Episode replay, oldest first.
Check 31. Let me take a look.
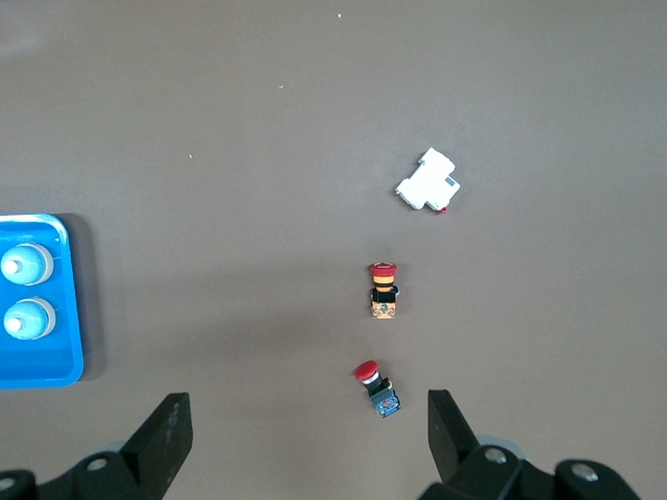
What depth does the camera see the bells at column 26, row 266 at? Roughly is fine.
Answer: approx. 58 centimeters
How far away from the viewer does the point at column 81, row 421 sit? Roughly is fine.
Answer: approx. 65 centimeters
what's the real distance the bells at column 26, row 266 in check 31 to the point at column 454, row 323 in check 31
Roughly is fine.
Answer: approx. 63 centimeters
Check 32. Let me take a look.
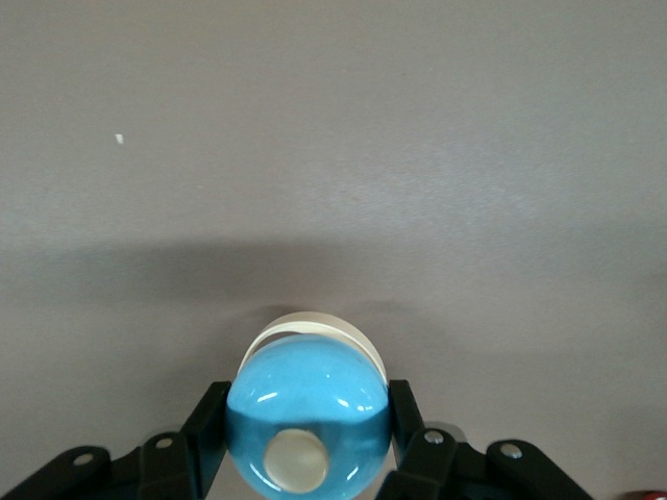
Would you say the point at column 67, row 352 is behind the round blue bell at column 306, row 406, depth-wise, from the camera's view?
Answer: yes
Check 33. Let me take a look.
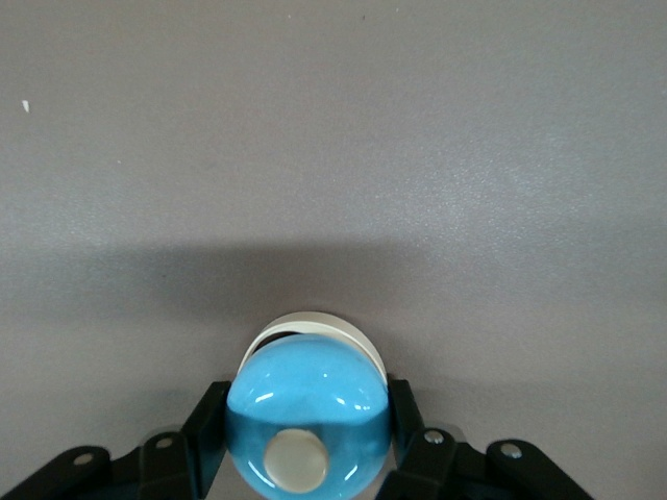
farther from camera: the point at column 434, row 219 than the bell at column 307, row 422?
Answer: yes
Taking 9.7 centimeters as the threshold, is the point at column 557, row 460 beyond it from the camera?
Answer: yes
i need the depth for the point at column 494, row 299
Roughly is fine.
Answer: approx. 15 centimeters
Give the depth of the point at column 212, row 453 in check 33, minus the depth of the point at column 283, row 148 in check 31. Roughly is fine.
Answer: -46 centimeters
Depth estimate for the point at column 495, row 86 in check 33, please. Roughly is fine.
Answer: approx. 15 centimeters
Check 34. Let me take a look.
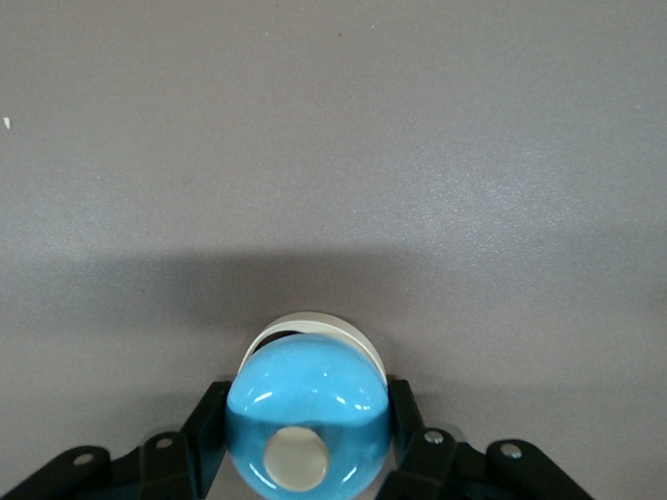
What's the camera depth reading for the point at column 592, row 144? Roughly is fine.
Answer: approx. 15 centimeters
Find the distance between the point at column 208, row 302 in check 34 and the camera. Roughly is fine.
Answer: approx. 16 centimeters
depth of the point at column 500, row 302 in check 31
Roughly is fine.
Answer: approx. 60 centimeters
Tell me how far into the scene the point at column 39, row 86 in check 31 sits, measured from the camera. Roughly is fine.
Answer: approx. 59 centimeters
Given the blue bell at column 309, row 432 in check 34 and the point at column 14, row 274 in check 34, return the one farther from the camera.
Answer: the point at column 14, row 274 in check 34
